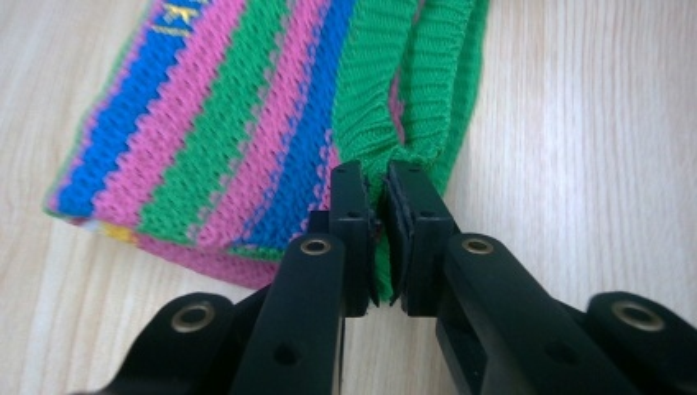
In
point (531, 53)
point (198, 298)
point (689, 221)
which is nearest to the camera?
point (198, 298)

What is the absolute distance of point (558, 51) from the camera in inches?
4.90

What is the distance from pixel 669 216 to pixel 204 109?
143mm

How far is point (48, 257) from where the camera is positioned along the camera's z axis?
5.77 inches

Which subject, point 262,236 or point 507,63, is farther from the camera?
point 507,63

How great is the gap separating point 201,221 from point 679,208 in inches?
5.48

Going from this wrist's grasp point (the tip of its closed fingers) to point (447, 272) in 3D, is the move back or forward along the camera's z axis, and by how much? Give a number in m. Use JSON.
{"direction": "back", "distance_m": 0.039}

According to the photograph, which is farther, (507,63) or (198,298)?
(507,63)

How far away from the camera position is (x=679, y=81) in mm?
113

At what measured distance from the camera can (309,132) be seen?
0.370 ft

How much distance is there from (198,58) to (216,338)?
105mm

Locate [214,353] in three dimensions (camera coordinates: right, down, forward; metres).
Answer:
(-0.020, 0.023, 0.053)

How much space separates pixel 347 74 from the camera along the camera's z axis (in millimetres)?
119

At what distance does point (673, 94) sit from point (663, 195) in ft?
0.112

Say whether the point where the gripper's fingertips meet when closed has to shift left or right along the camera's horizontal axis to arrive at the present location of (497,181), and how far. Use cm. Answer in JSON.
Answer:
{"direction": "right", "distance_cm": 3.8}

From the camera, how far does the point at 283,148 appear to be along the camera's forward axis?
4.35 inches

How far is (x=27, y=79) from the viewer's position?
0.600 ft

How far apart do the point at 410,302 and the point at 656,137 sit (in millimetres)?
96

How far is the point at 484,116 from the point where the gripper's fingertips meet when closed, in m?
0.052

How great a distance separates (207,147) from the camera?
0.355 ft

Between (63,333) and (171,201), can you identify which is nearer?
(171,201)

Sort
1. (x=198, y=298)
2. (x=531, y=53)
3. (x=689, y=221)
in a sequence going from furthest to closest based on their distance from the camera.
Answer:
(x=531, y=53) → (x=689, y=221) → (x=198, y=298)

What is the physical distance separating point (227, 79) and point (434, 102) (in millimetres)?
72

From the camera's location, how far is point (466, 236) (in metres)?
0.077

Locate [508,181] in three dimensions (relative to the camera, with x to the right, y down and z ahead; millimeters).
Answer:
(52, -5, 115)

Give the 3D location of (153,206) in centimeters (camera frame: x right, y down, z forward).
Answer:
(-5.7, 0.3, 10.5)

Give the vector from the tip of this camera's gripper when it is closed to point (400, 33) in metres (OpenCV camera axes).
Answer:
(0.007, -0.060, 0.003)
